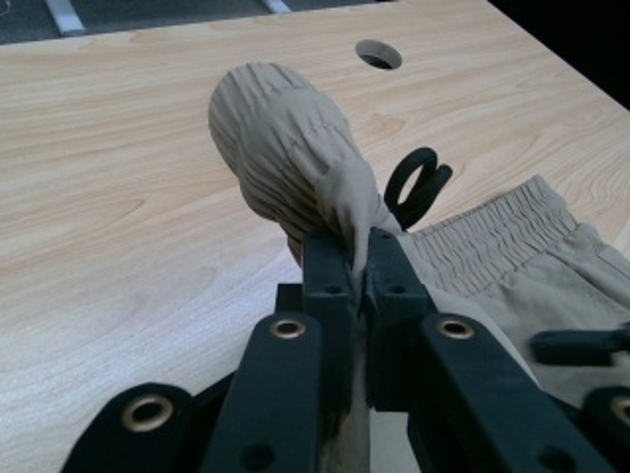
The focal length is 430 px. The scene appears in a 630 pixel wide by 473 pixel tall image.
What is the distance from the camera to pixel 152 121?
0.303m

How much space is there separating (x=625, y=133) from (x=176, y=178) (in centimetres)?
46.8

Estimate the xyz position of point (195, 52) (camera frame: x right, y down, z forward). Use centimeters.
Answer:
(-10.2, -15.7, 36.1)

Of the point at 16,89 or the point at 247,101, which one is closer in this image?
the point at 247,101

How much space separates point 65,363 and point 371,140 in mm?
264

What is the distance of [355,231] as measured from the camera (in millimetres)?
97

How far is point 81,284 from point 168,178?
0.290 ft

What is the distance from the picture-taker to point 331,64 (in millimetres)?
400

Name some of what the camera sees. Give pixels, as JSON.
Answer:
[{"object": "black drawstring", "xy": [418, 186]}]

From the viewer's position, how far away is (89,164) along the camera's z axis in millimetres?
268

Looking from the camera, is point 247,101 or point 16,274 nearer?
point 247,101

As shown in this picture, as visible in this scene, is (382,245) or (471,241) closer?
(382,245)

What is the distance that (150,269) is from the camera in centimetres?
23.8

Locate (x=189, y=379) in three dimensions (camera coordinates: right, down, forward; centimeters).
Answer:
(-6.2, 7.1, 21.0)

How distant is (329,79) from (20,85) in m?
0.241

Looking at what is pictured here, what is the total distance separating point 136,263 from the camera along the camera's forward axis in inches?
9.38

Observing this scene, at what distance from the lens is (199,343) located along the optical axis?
0.727 ft

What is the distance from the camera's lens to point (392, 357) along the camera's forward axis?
0.266 ft
